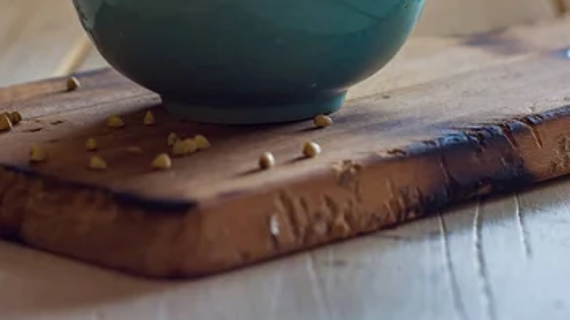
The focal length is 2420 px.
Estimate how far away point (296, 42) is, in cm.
79.2
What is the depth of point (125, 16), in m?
0.80
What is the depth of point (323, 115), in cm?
80.7
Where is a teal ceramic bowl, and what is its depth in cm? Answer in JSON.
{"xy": [252, 12], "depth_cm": 78.8}
